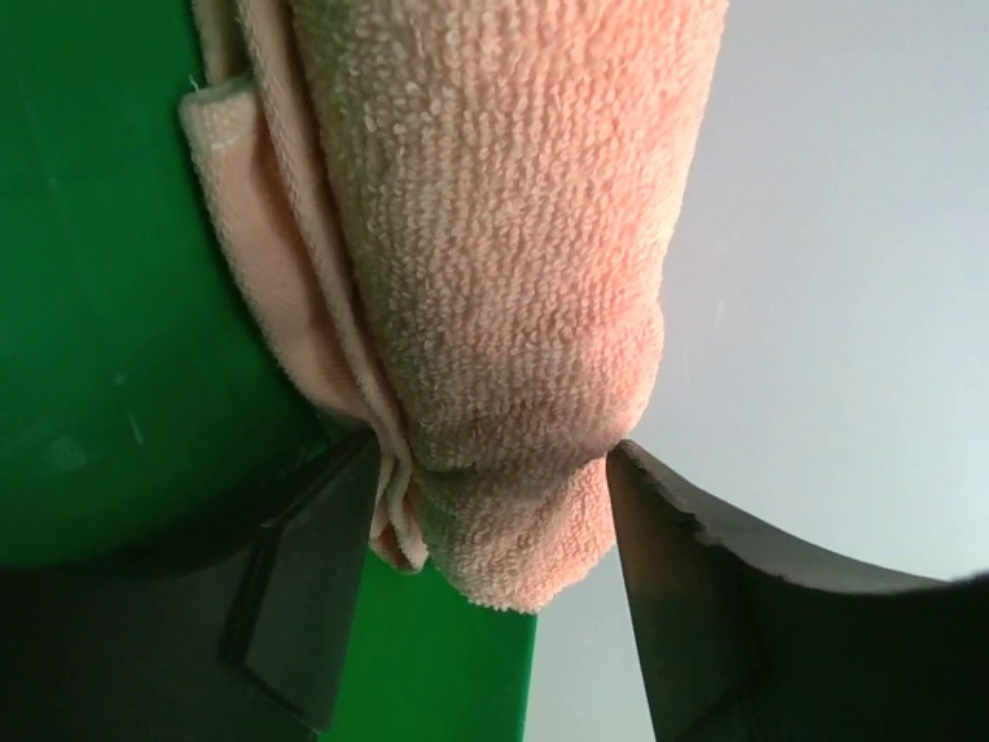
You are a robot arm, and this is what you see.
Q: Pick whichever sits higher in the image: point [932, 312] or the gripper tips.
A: point [932, 312]
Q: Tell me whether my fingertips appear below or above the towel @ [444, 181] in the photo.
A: below
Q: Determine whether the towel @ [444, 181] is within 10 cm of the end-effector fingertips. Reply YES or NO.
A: YES
